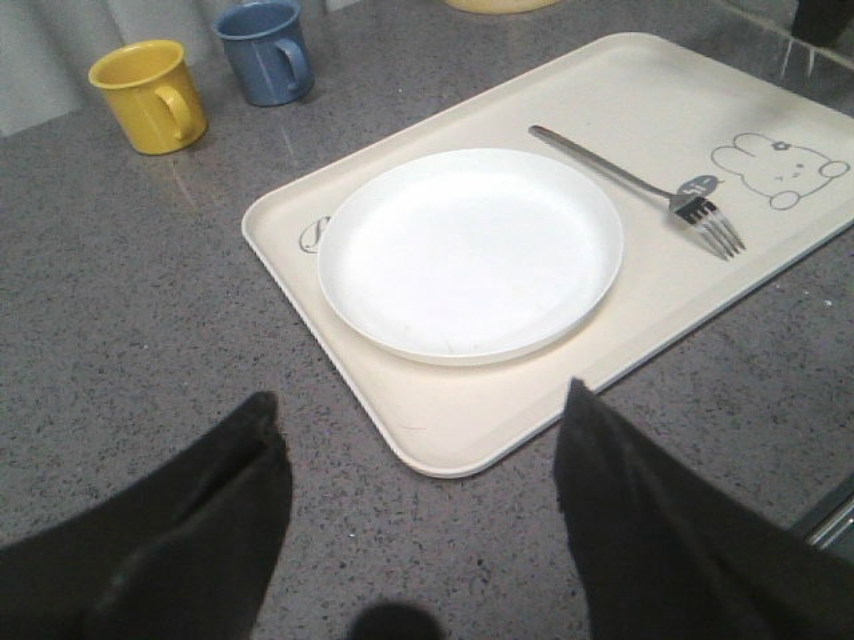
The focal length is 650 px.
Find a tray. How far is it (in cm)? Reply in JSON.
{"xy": [686, 120], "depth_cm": 47.8}
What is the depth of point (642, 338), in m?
0.35
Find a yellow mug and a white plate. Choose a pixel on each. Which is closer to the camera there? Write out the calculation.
Yellow mug: at (143, 80), depth ≈ 49.9 cm
White plate: at (467, 256), depth ≈ 40.8 cm
Depths: 40.8 < 49.9
Answer: white plate
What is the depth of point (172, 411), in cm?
36.1
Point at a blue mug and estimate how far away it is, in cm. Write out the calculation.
Position in the image: (259, 32)
Edge pixels: (229, 60), (304, 46)
Span in the image = √((304 - 229)² + (60 - 46)²) = 76 px
Real span ≈ 6.7 cm
Distance from the camera = focal length × real span / span in the image = 650 × 6.7 / 76 = 57.3 cm
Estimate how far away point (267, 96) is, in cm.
57.5
